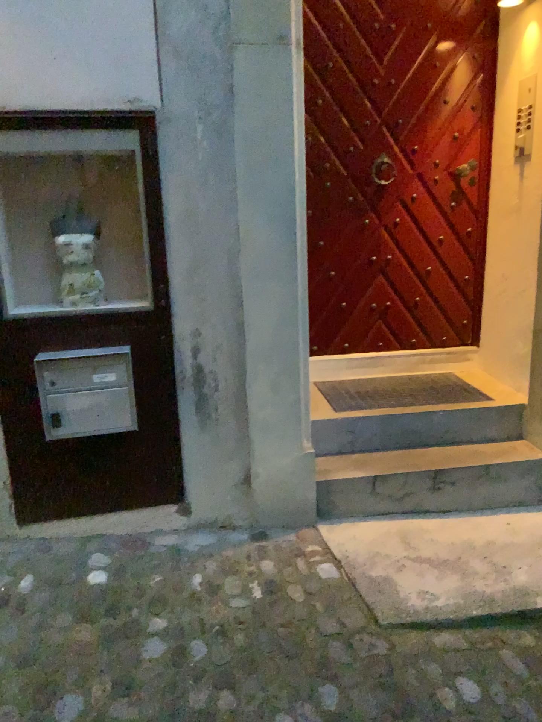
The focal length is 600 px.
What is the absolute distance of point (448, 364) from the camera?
337cm

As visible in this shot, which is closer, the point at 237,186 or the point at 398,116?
the point at 237,186

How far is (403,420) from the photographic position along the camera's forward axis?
2.83m

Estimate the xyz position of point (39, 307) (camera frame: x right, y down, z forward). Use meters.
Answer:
(-0.87, -0.17, 2.27)

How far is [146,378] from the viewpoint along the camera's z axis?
2285 millimetres

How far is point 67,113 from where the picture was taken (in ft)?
6.62

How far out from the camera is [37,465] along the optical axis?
7.45 feet

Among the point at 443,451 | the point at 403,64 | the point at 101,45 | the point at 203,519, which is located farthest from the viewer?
the point at 403,64

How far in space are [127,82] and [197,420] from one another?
1253mm

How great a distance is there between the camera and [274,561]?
7.41 feet

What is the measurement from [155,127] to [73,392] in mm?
985

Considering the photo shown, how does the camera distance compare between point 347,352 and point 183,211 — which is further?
point 347,352

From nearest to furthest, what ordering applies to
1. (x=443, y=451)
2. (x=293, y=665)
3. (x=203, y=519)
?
1. (x=293, y=665)
2. (x=203, y=519)
3. (x=443, y=451)

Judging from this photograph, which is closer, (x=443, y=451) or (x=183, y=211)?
(x=183, y=211)

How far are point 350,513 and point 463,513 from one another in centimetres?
51

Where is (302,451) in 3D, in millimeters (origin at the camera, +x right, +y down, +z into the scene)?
(134, 407, 2479)

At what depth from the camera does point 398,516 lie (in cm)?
261

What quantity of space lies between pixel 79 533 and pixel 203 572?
0.55 m

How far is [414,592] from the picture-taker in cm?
210

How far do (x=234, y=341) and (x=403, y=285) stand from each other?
140cm

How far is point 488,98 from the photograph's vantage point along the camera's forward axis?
3154mm

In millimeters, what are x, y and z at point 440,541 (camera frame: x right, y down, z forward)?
(686, 758, 2406)

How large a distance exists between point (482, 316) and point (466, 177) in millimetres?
760
